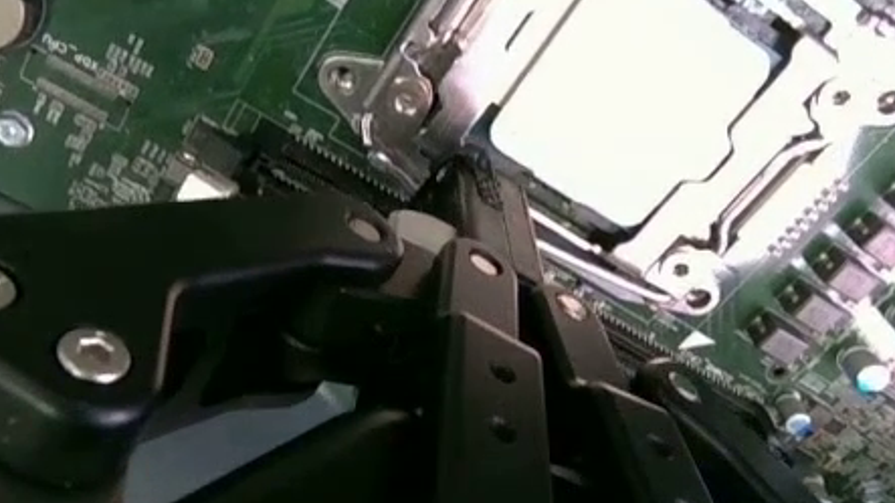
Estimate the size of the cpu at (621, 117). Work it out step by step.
Actual size ≈ 4.4 cm
Edges: (564, 194), (706, 5)
Apparent size = √((706 - 564)² + (194 - 5)²) = 236 px
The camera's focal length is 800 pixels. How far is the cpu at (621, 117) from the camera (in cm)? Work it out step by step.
Distance from the camera = focal length · actual size / apparent size = 800 · 4.4 / 236 = 14.9 cm
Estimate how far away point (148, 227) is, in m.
0.094
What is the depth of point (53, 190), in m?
0.174
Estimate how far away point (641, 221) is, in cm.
16.8
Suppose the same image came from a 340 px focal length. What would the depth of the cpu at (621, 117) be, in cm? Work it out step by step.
Distance from the camera = focal length · actual size / apparent size = 340 · 4.4 / 236 = 6.3 cm
